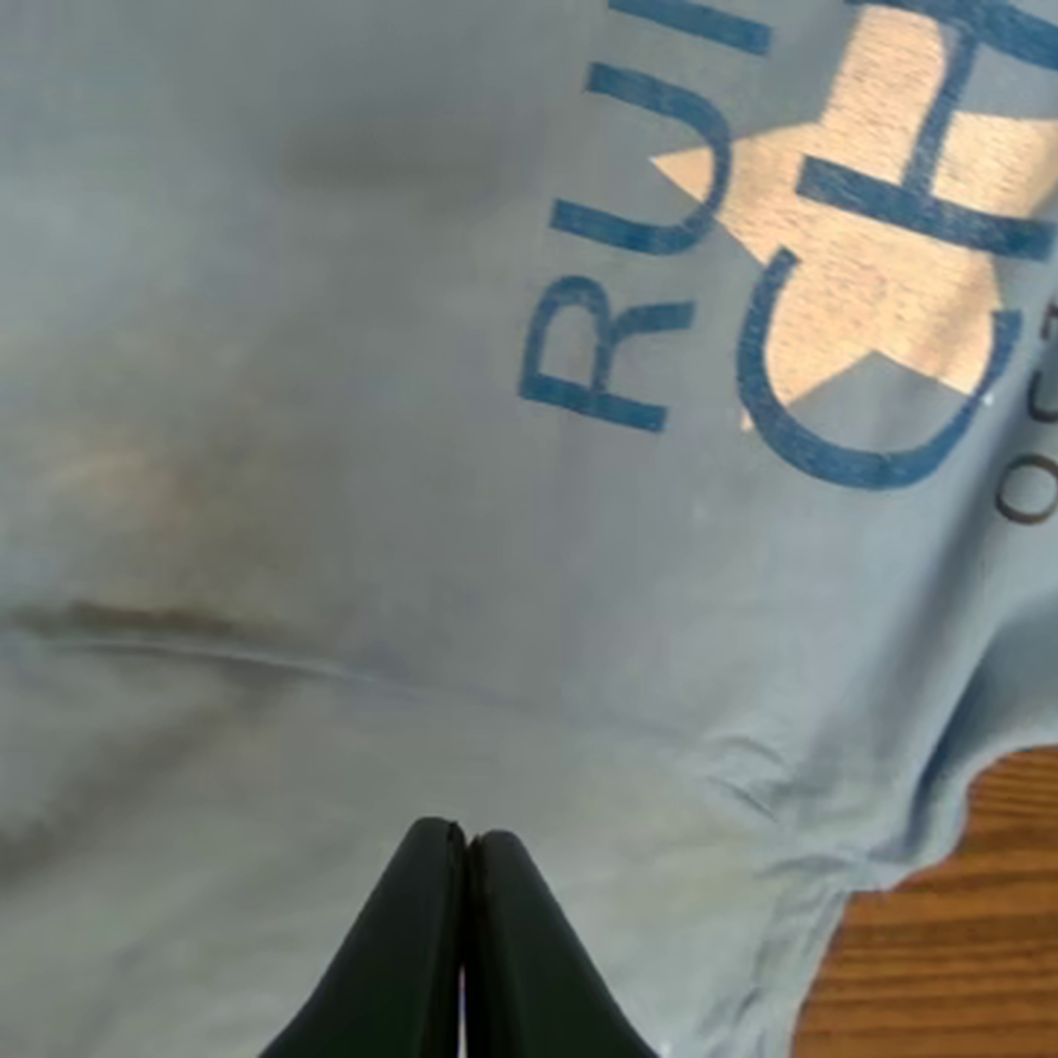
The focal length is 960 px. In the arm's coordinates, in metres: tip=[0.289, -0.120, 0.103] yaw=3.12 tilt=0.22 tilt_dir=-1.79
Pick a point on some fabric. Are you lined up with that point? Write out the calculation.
Fabric: pixel (595, 424)
Where the gripper would land: (444, 568)
Offset right in the picture ≈ 0.031 m
Offset up in the picture ≈ 0.031 m
Picture right, in the arm's axes = (cos(yaw), sin(yaw)) = (cos(3.12), sin(3.12)) = (-1.000, 0.022)
Picture up, in the arm's axes = (-sin(yaw), cos(yaw)) = (-0.022, -1.000)
Move = offset right × picture right + offset up × picture up = 0.031 × (-1.000, 0.022) + 0.031 × (-0.022, -1.000) = (-0.032, -0.030) m
Target = tip + move = (0.289, -0.120) + (-0.032, -0.030) = (0.257, -0.150) m
Length of the move = √((-0.032)² + (-0.030)²) = 0.044 m
Lined up (within 0.02 m)? 0.044 ≥ 0.02, so no
